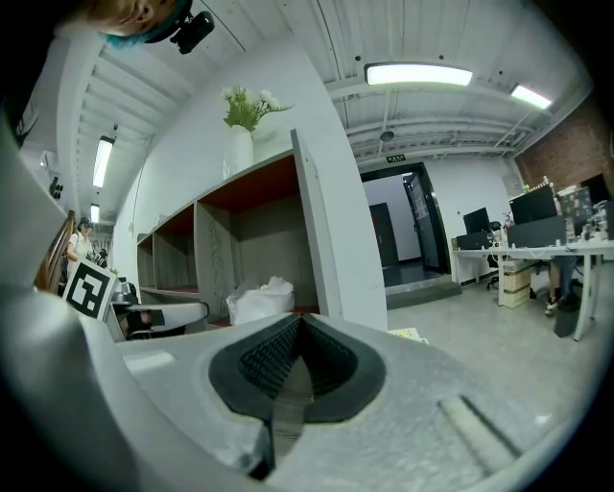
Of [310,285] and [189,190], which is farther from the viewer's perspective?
[189,190]

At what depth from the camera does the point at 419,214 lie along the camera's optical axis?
279.5 cm

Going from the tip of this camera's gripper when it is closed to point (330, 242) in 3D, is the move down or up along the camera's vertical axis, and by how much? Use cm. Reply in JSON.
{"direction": "up", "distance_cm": 5.6}

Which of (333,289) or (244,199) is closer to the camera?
(333,289)

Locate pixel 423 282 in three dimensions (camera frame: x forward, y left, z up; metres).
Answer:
(2.108, -2.045, -0.680)

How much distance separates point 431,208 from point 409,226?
0.816 meters

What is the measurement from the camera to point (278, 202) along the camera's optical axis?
34.7 cm

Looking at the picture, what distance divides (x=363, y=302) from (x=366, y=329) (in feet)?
0.724

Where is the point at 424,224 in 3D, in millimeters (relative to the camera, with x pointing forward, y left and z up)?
(2659, -2568, 437)

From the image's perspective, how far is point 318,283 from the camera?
177 millimetres

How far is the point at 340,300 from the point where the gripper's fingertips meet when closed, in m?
0.195

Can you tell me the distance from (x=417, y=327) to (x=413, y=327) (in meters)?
0.050

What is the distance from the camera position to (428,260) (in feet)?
8.638

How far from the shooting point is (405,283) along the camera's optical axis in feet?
7.550

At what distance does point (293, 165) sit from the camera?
0.738 feet

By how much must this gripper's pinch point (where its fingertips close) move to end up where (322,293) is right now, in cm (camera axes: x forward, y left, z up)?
(6.7, -2.6, -0.8)

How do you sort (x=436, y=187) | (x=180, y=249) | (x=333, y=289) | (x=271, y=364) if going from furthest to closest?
(x=436, y=187) → (x=180, y=249) → (x=333, y=289) → (x=271, y=364)

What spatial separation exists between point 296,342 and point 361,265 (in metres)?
0.223

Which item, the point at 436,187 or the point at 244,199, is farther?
the point at 436,187

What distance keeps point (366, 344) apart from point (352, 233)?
250 mm

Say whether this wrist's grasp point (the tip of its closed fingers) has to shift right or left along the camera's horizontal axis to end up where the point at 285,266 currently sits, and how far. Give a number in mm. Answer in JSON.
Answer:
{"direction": "left", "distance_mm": 44}

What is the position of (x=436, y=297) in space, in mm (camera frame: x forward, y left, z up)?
(1882, -2162, -891)

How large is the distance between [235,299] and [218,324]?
0.252ft

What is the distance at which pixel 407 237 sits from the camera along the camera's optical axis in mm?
3103

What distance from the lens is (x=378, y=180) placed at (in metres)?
3.317

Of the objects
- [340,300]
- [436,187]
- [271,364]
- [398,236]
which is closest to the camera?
[271,364]

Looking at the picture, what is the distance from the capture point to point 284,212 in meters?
0.341
